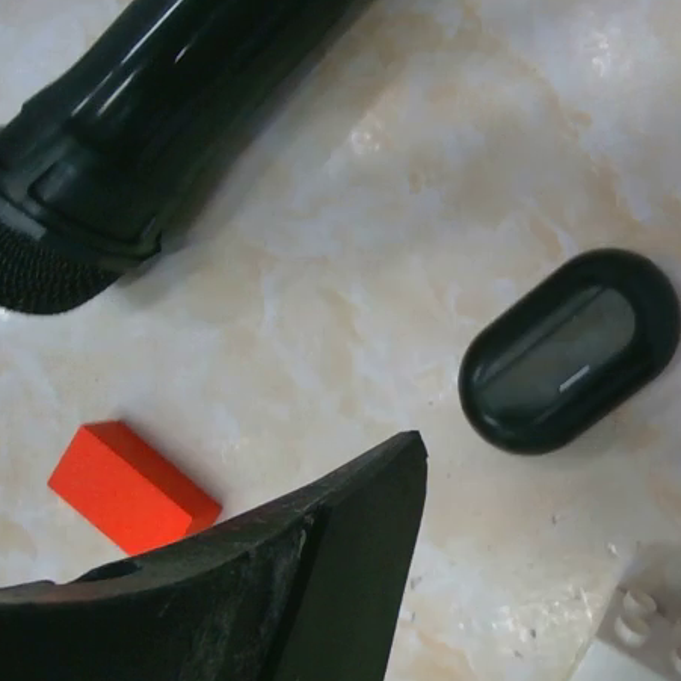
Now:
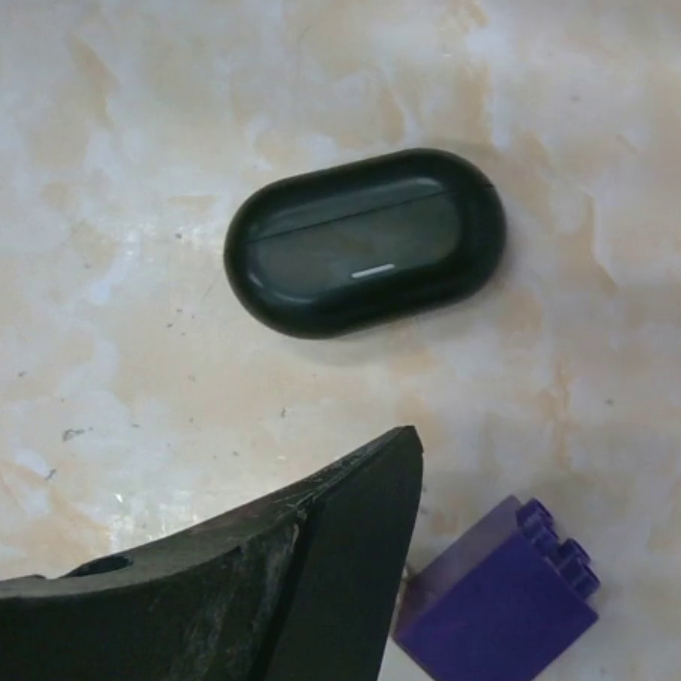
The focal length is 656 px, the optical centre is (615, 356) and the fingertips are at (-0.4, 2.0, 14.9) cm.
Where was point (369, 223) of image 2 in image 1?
[557, 339]
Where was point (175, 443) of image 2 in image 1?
[485, 569]
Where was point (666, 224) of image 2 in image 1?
out of view
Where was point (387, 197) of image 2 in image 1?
[563, 311]
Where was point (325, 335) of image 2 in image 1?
[560, 445]
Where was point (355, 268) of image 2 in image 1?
[560, 380]
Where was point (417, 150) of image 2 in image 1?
[575, 258]
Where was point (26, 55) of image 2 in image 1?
[300, 315]
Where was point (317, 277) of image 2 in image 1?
[534, 400]
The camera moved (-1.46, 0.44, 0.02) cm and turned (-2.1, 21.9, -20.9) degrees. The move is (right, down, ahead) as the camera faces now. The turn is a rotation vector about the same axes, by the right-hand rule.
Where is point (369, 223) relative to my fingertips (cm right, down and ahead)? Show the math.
Match in image 1: (557, 339)
Lens distortion: small
Without the rotation = (557, 339) rotated by (2.1, -21.9, 20.9) degrees = (304, 241)
Shift in x = 304 − 369 = -65 px
Pixels from centre = 304 − 615 = -311 px
Depth = (focal length × move right − pixels from centre × move ahead) ÷ shift = (656 × (-1.46) − (-311) × 0.02) ÷ (-65) = (-957.76 − (-6.22)) ÷ (-65) = -951.54 ÷ (-65) = 14.6 cm
Right of the camera = (x − centre x) × depth ÷ focal length = (369 − 615) × 14.6 ÷ 656 = -5.5 cm
Down from the camera = (y − centre y) × depth ÷ focal length = (223 − 356) × 14.6 ÷ 656 = -3.0 cm
From the fingertips = (right, down, depth) − fingertips = (-5.5, -3.0, 14.6) − (-0.4, 2.0, 14.9) = (-5.1, -5.0, -0.3) cm
Between the fingers? no
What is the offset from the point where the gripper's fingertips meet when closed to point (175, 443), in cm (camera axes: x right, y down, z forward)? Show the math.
Match in image 1: (485, 569)
Lens distortion: too large to triangulate
Depth ≈ 16.9 cm
Right of the camera ≈ -11.5 cm
Down from the camera ≈ 2.3 cm
From the fingertips = (right, down, depth) − fingertips = (-11.5, 2.3, 16.9) − (-0.4, 2.0, 14.9) = (-11.1, 0.3, 2.0) cm
Between the fingers? no
